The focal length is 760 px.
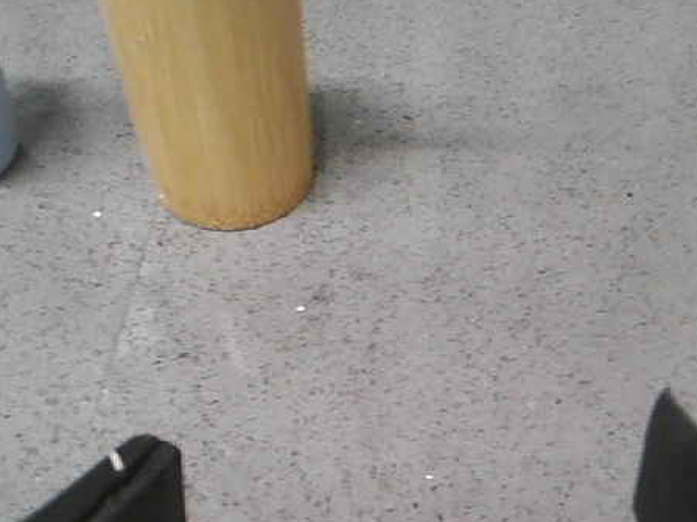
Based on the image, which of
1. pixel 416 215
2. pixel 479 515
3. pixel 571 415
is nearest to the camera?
pixel 479 515

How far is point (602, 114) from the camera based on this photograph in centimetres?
42.7

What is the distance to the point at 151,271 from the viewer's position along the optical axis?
361 mm

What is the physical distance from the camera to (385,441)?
0.300 meters

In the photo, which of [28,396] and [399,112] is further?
[399,112]

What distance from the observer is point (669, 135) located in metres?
0.414

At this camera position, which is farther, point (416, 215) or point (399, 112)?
point (399, 112)

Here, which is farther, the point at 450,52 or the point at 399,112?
the point at 450,52

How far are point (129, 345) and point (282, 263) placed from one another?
0.077m

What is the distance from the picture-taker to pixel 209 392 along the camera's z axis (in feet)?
1.043

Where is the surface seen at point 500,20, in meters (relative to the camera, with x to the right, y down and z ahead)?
(0.097, -0.154, 0.491)

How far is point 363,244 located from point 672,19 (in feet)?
0.910

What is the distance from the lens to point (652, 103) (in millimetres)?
433

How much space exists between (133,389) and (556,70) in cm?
30.2

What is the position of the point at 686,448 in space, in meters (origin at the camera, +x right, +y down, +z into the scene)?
(0.044, 0.025, 0.098)

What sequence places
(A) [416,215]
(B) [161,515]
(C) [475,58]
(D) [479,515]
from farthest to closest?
(C) [475,58]
(A) [416,215]
(D) [479,515]
(B) [161,515]

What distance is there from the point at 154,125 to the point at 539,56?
9.68 inches

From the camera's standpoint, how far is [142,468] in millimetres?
102

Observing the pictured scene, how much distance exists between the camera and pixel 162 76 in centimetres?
31.1

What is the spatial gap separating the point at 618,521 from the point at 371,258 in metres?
0.157

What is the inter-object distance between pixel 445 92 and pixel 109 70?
0.197 metres

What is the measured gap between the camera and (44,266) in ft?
1.197

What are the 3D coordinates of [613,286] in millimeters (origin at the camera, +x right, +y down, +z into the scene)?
(122, 12, 347)
